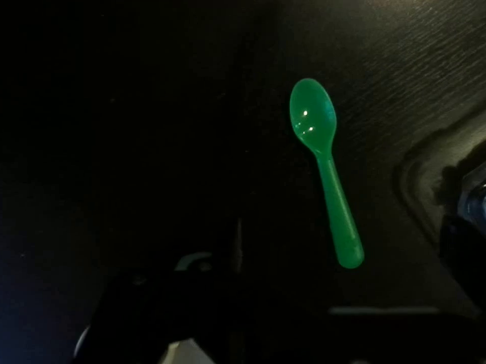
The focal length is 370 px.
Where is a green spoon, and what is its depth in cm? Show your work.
Pixel: (333, 187)
Edge pixels: (303, 79), (350, 268)
Size in the image = sqrt((350 - 303)^2 + (268 - 79)^2) = 195 px
True size: about 15.8 cm
Distance = focal length * true size / size in the image = 370 * 15.8 / 195 = 30.0 cm
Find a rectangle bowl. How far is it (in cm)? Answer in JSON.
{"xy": [479, 201], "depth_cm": 27.8}
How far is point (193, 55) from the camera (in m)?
0.27
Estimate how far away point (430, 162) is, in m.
0.29
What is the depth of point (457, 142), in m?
0.29
